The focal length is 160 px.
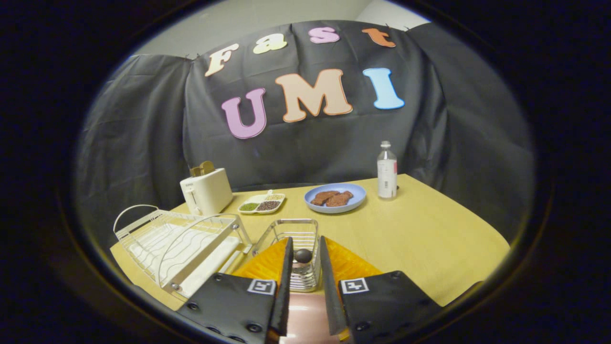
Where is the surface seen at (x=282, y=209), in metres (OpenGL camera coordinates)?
(-0.084, -0.117, -0.507)

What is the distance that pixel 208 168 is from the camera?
1.794 feet

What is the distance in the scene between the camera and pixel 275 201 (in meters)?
0.541

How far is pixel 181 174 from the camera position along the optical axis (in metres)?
0.812

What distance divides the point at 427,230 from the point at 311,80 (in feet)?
2.865

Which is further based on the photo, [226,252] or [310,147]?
[310,147]

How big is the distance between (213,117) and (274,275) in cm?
104.1

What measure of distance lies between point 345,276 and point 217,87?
115.7 centimetres

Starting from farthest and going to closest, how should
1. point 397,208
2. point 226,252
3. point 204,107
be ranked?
point 204,107
point 397,208
point 226,252

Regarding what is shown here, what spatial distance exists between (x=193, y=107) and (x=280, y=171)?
0.846m

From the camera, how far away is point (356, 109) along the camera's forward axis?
691 mm

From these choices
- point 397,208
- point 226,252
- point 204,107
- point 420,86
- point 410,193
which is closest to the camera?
point 226,252

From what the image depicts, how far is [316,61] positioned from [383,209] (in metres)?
0.891

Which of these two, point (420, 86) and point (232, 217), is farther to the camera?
point (420, 86)

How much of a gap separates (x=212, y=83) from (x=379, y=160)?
112.4cm

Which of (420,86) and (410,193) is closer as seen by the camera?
(410,193)

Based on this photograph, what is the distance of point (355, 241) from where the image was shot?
302mm

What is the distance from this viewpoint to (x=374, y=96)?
25.61 inches

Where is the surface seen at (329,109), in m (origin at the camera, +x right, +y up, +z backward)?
(0.106, 0.398, -0.712)

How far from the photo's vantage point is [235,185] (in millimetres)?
901

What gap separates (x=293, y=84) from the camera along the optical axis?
69.1 cm

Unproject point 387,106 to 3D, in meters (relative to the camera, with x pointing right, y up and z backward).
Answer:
(0.411, 0.427, -0.654)

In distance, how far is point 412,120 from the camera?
2.046ft
